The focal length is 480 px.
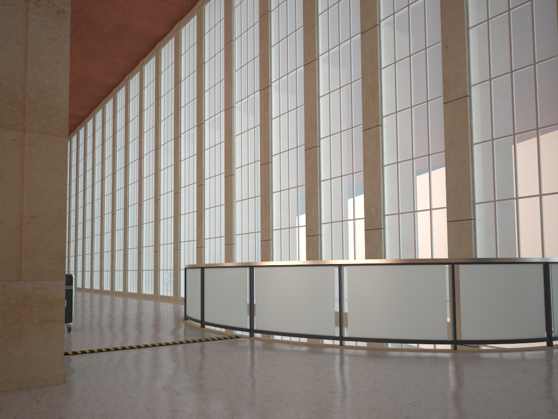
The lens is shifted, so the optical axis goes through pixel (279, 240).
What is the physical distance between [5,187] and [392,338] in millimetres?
7111

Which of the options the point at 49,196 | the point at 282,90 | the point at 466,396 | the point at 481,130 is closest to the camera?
the point at 466,396

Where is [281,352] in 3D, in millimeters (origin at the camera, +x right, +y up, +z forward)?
(47, -2131, 9266)

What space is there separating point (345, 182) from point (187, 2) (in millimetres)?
17694

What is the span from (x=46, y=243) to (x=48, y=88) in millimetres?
2223

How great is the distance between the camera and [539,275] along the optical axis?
9.50 m

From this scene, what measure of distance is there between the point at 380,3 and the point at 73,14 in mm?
21358

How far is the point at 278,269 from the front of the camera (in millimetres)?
10778

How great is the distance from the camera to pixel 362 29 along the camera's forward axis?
1712 centimetres

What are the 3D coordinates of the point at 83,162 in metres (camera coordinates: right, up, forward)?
(-20.44, 8.16, 50.30)

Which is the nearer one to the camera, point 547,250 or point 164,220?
point 547,250

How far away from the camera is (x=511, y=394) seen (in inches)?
236

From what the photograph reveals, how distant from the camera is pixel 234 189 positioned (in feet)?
80.1

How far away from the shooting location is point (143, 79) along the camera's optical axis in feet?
117

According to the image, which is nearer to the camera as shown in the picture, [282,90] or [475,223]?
[475,223]

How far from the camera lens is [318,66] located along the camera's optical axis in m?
19.2

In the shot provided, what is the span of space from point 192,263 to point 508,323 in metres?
21.2

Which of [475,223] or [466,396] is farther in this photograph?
[475,223]

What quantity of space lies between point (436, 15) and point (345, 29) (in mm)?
4202

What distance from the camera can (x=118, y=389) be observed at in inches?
253

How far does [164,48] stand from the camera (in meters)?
32.8

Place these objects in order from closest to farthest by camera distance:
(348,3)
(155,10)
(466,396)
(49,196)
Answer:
(466,396), (49,196), (348,3), (155,10)

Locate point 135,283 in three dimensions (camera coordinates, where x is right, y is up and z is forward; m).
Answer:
(-10.76, -3.21, 36.14)
